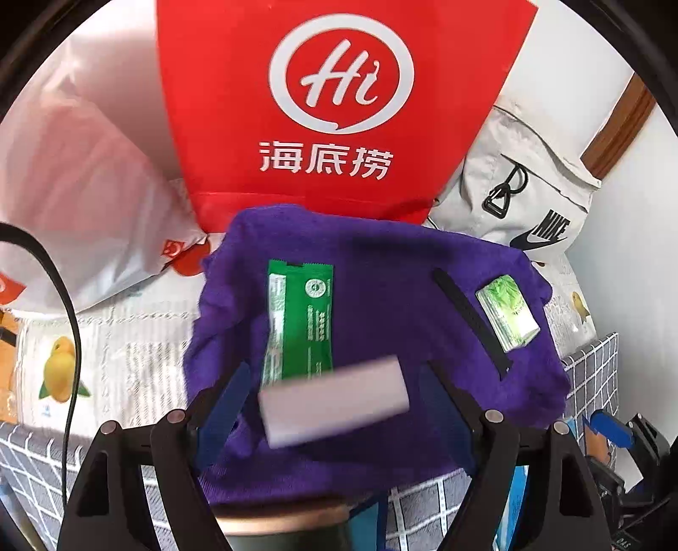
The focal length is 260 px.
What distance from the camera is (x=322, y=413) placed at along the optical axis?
12.5 centimetres

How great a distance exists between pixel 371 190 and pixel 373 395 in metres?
0.16

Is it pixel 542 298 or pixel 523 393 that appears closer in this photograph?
pixel 523 393

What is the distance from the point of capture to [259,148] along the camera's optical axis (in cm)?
15.4

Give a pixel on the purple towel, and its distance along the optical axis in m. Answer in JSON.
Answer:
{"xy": [382, 297], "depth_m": 0.231}

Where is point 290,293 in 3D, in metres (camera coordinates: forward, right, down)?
(0.210, -0.035, -0.001)

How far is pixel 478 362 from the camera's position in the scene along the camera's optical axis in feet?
0.72

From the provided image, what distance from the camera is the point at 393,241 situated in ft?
0.77

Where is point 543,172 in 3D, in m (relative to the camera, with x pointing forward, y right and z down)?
(0.195, 0.232, -0.135)

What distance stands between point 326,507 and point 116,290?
219 millimetres

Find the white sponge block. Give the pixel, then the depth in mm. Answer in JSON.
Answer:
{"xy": [335, 401], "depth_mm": 129}

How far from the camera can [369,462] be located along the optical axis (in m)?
0.16

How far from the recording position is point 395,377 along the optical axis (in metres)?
0.14

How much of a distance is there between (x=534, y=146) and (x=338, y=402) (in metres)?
0.30

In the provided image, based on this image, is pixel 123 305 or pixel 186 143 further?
pixel 123 305

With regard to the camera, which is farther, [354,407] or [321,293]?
[321,293]

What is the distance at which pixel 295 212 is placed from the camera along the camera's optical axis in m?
0.21

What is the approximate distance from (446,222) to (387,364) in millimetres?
201

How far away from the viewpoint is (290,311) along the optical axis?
0.20 meters
